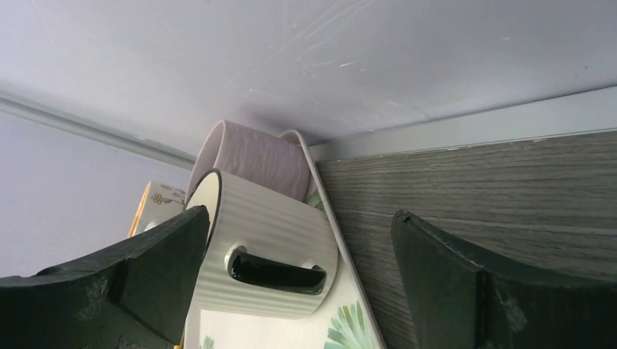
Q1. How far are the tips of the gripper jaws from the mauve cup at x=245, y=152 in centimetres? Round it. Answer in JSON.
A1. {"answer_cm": 13}

